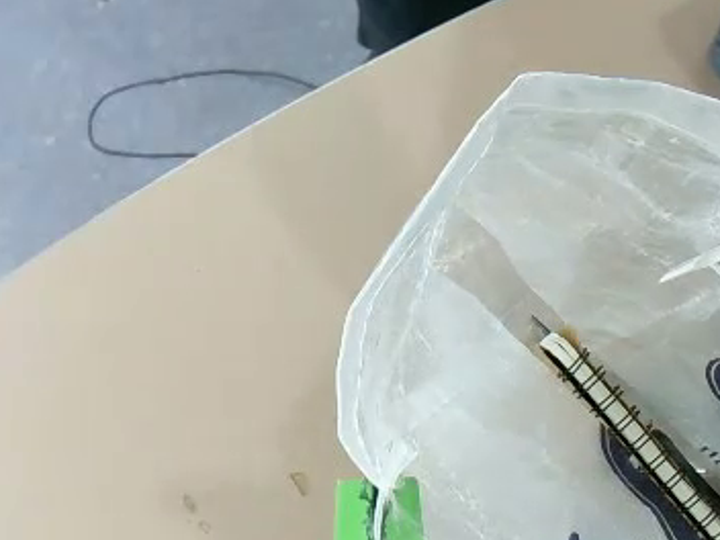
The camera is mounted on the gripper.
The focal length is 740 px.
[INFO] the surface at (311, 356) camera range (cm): 38.3
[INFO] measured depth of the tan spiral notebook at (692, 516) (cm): 22.6
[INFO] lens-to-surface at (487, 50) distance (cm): 43.2
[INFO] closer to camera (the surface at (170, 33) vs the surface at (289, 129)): surface at (289, 129)
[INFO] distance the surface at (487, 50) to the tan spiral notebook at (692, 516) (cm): 30.2
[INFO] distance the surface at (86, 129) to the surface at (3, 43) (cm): 38.8
